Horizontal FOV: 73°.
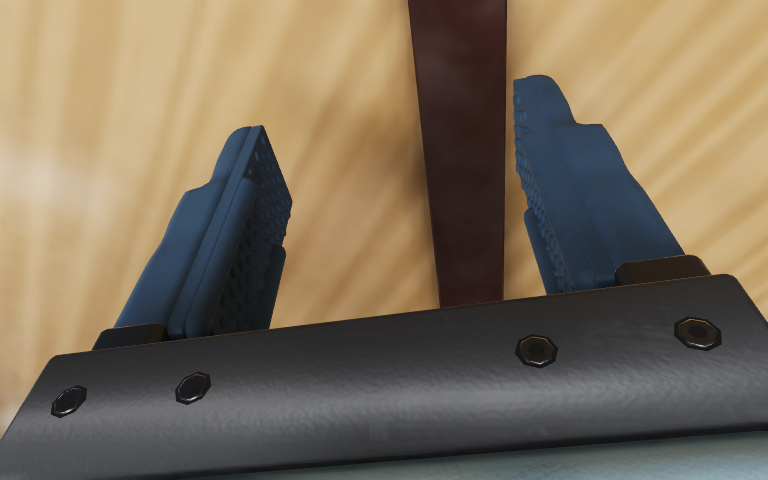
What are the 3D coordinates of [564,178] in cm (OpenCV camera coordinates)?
(3.5, -1.2, 10.1)

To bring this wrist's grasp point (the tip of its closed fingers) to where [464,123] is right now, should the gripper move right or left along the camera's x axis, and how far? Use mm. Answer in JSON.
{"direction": "right", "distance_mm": 35}

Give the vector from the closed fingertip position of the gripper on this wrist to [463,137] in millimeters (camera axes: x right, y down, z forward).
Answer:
(36, -22, 100)

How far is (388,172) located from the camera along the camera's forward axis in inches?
10.99

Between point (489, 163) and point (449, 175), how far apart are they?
2.1 cm

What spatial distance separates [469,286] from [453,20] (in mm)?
158

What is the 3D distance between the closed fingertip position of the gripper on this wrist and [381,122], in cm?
11.3

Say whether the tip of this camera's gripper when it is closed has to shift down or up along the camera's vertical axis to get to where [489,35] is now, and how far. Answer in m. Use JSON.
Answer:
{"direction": "up", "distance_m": 0.059}

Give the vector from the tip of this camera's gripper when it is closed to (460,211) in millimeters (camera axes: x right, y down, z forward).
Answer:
(39, 12, 129)

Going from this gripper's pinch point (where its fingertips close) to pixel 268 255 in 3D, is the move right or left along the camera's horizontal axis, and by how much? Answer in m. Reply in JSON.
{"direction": "left", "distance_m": 0.033}

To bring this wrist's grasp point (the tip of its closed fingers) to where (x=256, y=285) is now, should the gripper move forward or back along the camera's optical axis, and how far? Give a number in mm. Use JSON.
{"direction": "back", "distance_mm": 27}

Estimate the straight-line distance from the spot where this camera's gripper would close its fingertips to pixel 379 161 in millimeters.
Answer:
125

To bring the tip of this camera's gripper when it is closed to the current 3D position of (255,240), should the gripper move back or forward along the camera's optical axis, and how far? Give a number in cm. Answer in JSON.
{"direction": "back", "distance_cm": 2.3}

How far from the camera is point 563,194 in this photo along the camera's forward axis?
0.320 feet

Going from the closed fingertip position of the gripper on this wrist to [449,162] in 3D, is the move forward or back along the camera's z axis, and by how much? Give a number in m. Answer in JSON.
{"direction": "forward", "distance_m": 0.109}

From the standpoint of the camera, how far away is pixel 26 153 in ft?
0.91

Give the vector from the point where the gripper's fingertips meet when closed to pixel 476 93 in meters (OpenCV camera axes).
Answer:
(0.039, -0.039, 0.085)

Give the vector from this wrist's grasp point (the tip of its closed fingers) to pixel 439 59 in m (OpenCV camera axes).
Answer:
(0.022, -0.051, 0.076)

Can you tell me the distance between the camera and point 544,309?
65mm

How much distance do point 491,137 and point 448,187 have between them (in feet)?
0.11
